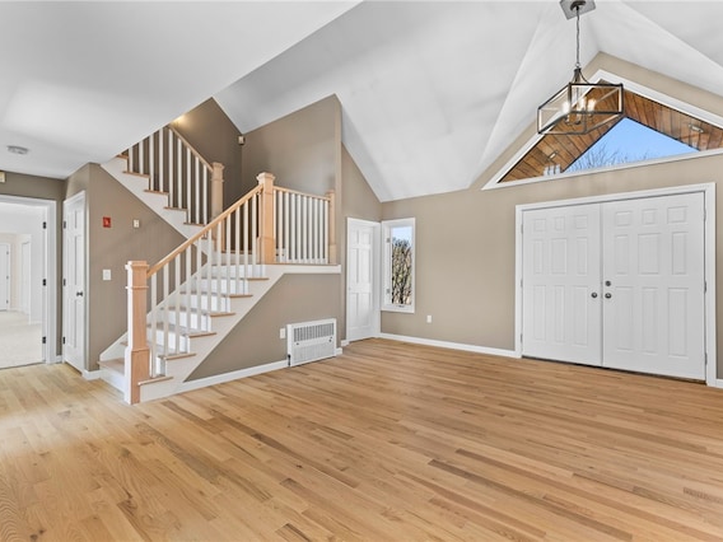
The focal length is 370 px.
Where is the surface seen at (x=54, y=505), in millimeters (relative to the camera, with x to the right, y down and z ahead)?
(-1566, 1196, 1845)

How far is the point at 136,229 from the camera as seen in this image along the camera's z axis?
4.46 m

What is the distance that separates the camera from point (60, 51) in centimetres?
213

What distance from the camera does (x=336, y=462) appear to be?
90.4 inches

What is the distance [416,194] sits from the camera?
242 inches

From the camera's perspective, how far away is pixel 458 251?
5.73 metres

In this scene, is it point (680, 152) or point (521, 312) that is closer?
point (680, 152)

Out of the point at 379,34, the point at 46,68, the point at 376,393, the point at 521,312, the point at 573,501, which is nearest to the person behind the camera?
the point at 573,501

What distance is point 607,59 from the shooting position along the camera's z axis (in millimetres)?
4362

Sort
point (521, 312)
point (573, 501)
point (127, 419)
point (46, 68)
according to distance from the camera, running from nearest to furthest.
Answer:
point (573, 501) → point (46, 68) → point (127, 419) → point (521, 312)

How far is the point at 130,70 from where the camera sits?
7.69ft

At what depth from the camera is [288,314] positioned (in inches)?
181

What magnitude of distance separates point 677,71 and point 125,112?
5.25 meters

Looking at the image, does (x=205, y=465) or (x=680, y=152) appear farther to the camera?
(x=680, y=152)

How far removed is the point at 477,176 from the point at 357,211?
1942mm

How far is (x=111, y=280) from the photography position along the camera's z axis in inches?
167

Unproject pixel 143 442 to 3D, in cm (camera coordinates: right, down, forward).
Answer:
(-153, 120, 255)

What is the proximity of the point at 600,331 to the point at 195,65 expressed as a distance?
16.4ft

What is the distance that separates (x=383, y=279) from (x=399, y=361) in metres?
2.00

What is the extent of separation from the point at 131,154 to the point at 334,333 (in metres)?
3.43

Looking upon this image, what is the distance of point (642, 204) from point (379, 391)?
144 inches

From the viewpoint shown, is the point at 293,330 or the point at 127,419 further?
the point at 293,330

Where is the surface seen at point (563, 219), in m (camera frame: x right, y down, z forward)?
(2.59, -0.66, 4.83)
